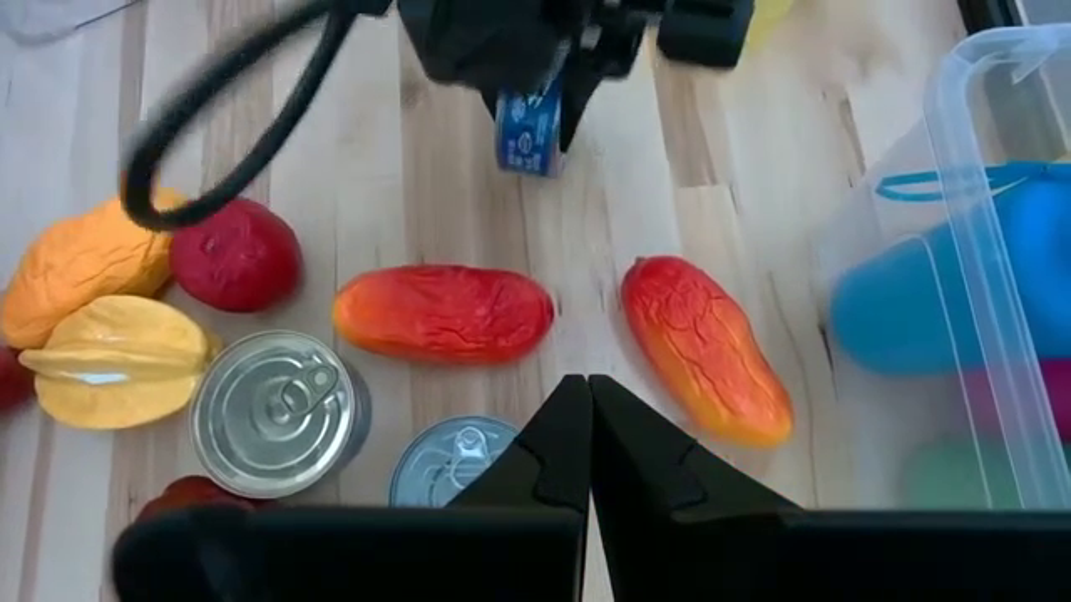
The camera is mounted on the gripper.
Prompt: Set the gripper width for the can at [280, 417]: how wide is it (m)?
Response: About 0.088 m, judging by the image.

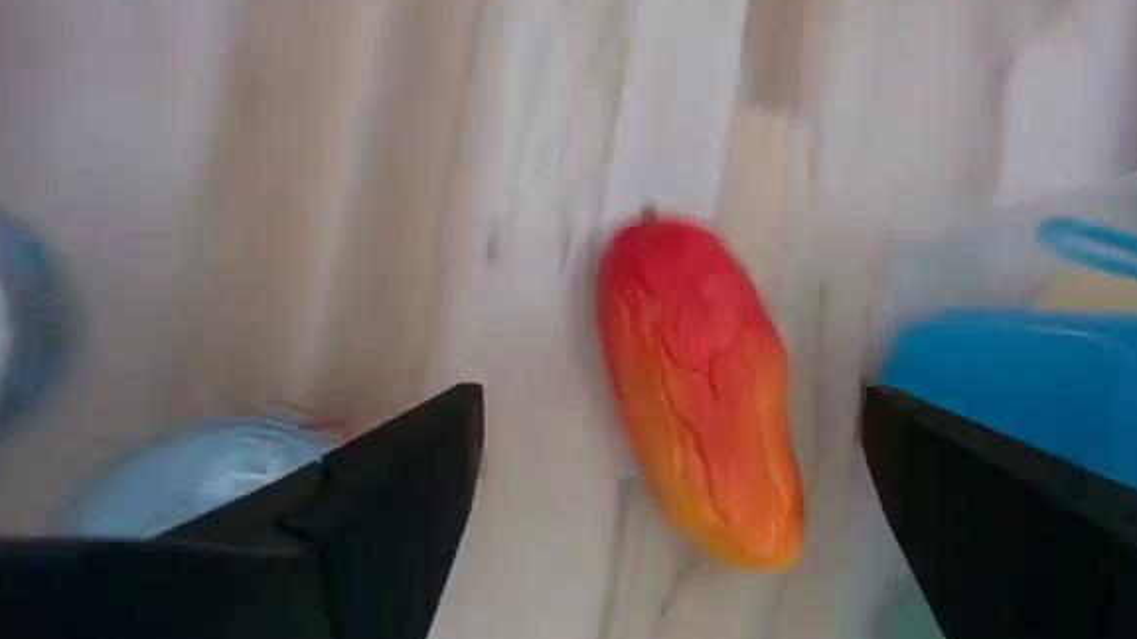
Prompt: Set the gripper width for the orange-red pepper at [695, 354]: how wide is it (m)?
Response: About 0.054 m, judging by the image.

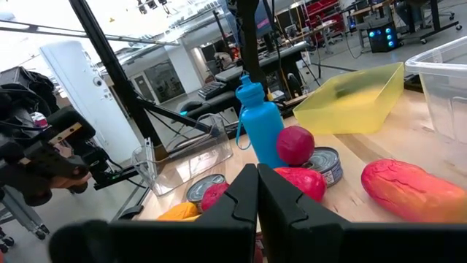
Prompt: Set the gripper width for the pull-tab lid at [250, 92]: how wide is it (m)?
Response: About 0.050 m, judging by the image.

